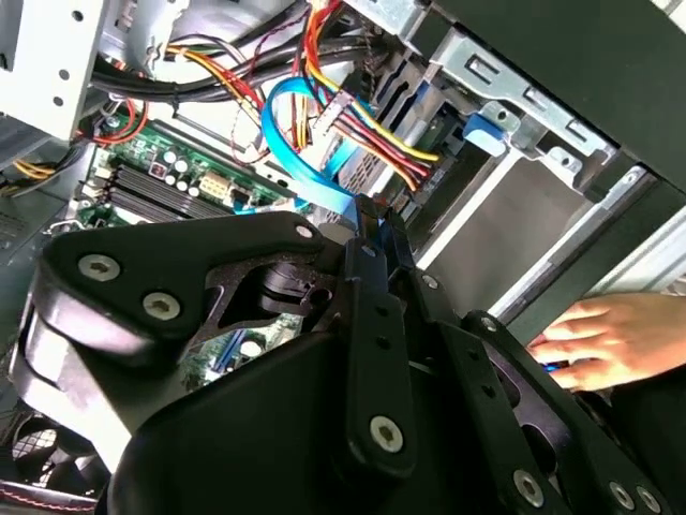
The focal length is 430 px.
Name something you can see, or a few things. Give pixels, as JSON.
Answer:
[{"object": "blue flat cable", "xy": [285, 151]}]

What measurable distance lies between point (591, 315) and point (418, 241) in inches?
12.29

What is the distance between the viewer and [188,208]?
1.061 feet

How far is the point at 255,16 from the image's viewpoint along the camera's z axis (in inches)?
10.68

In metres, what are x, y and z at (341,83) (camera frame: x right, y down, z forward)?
(0.000, -0.117, 0.288)

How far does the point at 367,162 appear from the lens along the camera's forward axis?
219mm

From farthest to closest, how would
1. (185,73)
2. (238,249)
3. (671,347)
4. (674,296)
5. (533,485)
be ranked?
(674,296) > (671,347) > (185,73) > (238,249) > (533,485)

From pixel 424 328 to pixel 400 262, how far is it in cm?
3.2

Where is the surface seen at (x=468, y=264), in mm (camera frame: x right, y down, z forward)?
(82, 6, 275)

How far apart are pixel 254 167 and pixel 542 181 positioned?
201mm

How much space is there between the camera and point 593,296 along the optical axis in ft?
1.403

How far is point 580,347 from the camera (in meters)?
0.411

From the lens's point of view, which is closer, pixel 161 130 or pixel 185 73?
pixel 185 73

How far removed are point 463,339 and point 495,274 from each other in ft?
0.523

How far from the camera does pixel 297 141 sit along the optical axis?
250 millimetres

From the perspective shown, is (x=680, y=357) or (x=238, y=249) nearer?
(x=238, y=249)

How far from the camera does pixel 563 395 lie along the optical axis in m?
0.103

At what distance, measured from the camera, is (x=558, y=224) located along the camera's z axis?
20.9 cm
